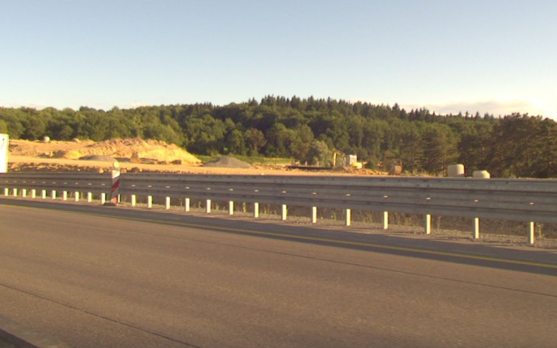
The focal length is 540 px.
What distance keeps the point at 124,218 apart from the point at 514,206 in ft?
31.2

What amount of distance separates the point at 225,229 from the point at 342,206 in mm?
2694

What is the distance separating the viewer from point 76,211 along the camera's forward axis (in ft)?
56.1

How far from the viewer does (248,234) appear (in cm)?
1069

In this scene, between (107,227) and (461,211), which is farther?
(107,227)

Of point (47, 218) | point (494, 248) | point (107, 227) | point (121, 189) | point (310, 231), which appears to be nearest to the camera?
point (494, 248)

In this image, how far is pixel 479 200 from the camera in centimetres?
1000

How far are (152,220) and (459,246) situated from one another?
25.8 ft

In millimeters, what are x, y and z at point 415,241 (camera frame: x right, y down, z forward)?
(2429, 1169, 9604)

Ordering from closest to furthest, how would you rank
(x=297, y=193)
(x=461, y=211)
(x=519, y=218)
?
(x=519, y=218), (x=461, y=211), (x=297, y=193)

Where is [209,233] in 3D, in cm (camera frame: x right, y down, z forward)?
(-141, 117, 1105)

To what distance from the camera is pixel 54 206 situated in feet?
62.0

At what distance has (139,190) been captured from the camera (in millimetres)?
17722

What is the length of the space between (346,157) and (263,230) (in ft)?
160

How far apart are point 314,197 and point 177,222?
3.42 meters

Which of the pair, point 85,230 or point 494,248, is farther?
point 85,230

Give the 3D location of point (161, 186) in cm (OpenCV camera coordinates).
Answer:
(-370, 38, 1698)

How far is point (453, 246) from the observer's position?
29.9ft

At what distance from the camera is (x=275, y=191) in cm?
1356

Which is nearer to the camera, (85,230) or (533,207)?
(533,207)

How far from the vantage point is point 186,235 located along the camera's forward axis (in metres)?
10.7

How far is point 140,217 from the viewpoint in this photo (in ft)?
48.0

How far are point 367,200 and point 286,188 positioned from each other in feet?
8.12
